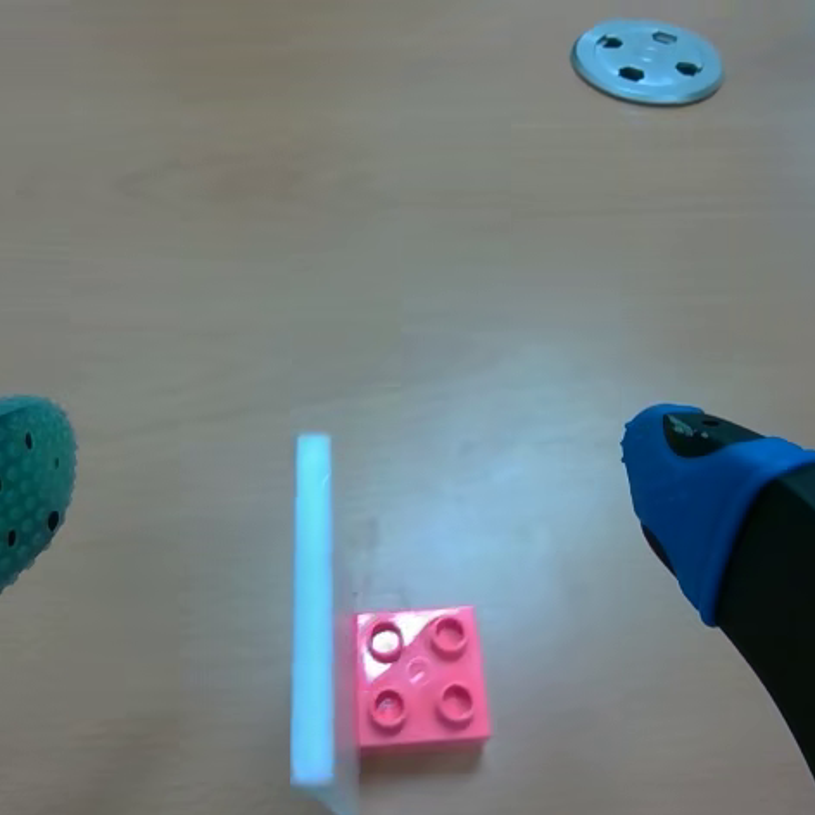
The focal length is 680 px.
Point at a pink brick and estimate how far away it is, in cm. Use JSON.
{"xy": [422, 677], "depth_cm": 17.4}
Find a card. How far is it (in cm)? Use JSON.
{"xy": [311, 622], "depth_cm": 9.9}
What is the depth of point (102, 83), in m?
0.339
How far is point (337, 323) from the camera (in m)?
0.265
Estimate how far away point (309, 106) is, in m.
0.339
